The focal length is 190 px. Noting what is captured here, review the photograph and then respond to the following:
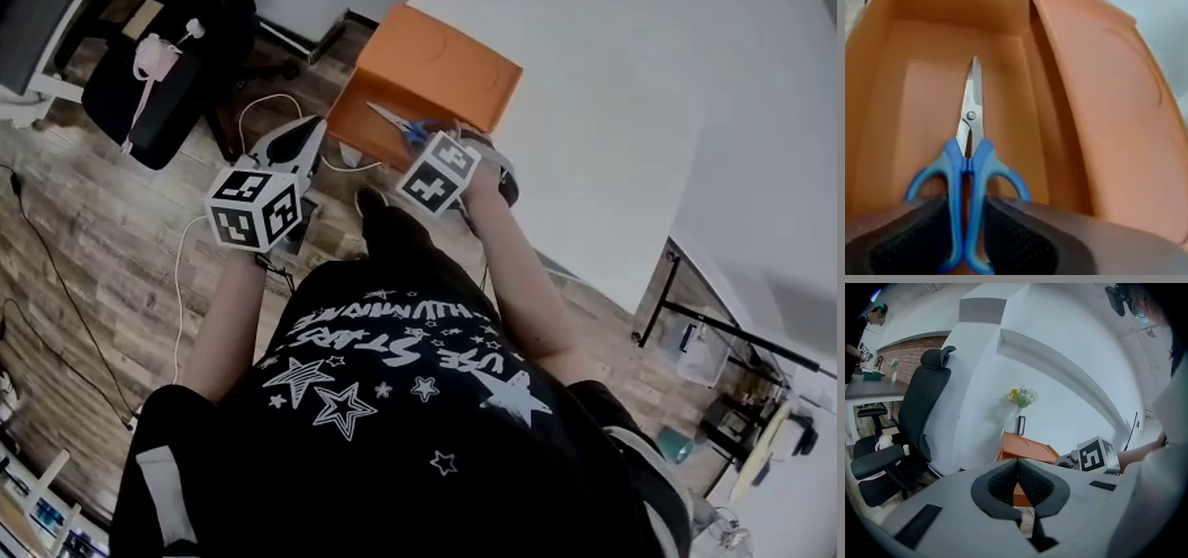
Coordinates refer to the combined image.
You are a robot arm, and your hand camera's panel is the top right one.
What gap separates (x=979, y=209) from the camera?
11.1 cm

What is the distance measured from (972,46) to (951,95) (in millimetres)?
56

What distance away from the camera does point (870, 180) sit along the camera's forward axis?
0.341 ft

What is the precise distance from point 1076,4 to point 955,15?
115mm

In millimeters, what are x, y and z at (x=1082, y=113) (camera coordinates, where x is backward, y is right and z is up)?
(-117, 40, 14)

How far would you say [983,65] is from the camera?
16.2 centimetres

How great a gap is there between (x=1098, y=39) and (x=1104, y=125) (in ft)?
0.27

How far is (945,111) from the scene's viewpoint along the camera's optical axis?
13.7 centimetres

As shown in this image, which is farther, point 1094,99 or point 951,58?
point 951,58

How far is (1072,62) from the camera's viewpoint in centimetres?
12.6

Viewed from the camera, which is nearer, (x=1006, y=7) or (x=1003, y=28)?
(x=1006, y=7)

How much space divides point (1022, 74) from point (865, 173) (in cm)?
15.4

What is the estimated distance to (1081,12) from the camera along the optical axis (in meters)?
0.16

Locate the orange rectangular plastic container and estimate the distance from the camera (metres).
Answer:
(872,95), 0.115 metres

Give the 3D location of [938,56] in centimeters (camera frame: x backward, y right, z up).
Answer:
(-14.5, -6.5, 6.8)

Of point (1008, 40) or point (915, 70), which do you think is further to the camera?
point (1008, 40)

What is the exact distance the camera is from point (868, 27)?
91mm

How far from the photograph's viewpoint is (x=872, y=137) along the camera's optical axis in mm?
110
